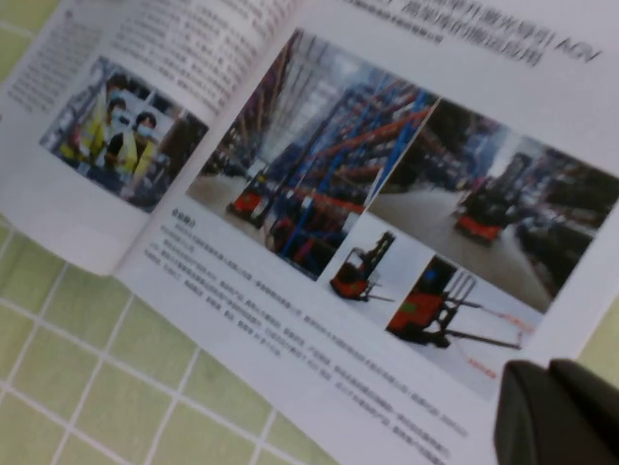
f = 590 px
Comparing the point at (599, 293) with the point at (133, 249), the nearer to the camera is the point at (599, 293).
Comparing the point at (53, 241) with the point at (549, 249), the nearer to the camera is the point at (549, 249).
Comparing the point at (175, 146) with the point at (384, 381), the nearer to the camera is the point at (384, 381).
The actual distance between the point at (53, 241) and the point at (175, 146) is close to 87 millimetres.
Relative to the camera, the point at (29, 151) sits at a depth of 362 millimetres.
